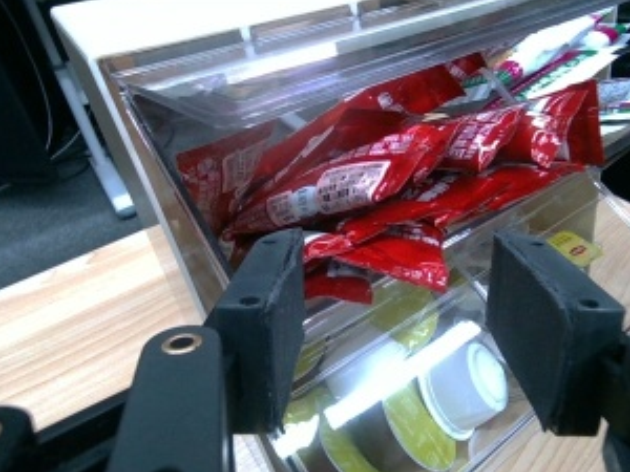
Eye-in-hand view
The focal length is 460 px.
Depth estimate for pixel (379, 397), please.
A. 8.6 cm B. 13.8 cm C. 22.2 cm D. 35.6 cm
C. 22.2 cm
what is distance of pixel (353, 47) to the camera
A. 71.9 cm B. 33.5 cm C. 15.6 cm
C. 15.6 cm
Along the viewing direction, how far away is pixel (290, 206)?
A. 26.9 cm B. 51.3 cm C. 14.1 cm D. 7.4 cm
C. 14.1 cm
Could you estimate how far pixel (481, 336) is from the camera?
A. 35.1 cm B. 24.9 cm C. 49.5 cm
B. 24.9 cm
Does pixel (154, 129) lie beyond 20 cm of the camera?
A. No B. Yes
A. No
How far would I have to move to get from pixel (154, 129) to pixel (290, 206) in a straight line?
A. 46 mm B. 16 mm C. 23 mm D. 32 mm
A. 46 mm
